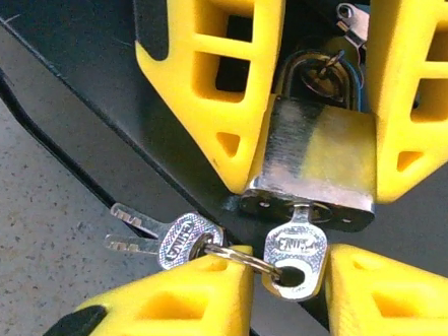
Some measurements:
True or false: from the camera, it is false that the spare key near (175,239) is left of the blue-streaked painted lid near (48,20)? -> True.
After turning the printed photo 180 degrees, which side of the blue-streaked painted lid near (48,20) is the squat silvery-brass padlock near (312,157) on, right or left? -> Left.
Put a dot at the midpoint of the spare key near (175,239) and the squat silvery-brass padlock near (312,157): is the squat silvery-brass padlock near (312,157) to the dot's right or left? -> Right.
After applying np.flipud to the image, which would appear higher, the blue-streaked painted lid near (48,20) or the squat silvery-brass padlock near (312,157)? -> The squat silvery-brass padlock.
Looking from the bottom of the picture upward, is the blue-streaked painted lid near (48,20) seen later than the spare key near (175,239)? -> Yes.
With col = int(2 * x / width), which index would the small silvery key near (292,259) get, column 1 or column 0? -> Column 1.
